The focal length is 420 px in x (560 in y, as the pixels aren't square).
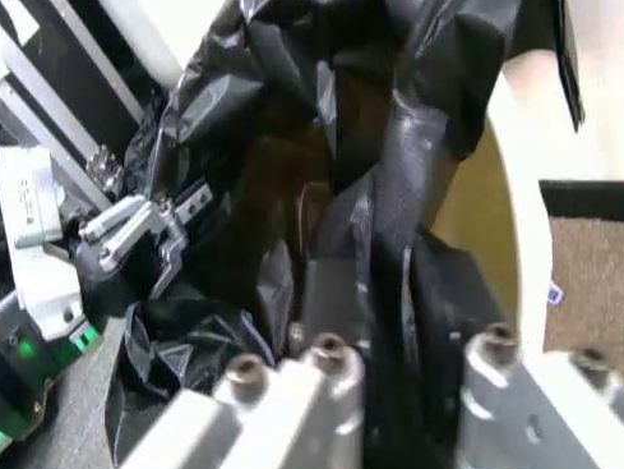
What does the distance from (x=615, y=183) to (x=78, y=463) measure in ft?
3.22

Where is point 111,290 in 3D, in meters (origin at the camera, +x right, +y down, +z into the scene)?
(-0.119, 0.025, 0.253)

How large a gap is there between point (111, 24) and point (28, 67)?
0.23 meters

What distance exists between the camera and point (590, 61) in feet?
1.45

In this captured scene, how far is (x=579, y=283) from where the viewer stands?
0.54 m

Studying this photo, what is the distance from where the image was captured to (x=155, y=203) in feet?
0.82

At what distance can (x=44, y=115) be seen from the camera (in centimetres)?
109.4

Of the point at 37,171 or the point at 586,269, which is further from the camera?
the point at 586,269

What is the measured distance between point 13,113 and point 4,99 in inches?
1.11

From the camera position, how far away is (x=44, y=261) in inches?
9.87

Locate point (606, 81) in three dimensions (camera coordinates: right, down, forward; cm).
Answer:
(33.2, -12.9, 44.3)

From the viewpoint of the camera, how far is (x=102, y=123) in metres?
1.19

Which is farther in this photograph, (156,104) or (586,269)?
(156,104)

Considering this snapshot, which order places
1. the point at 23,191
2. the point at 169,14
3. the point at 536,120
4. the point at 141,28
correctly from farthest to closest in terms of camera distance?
the point at 141,28 > the point at 169,14 > the point at 536,120 > the point at 23,191

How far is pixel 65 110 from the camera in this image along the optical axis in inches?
44.25

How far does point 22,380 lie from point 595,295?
1.988 feet

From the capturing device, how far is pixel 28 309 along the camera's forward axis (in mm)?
246

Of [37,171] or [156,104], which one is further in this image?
[156,104]

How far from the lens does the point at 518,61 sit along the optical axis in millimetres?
486

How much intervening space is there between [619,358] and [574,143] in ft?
0.68

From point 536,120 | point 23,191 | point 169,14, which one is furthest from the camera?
point 169,14

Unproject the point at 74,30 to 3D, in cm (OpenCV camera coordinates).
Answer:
(-61.3, -39.6, 111.2)

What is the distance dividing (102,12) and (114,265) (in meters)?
1.12
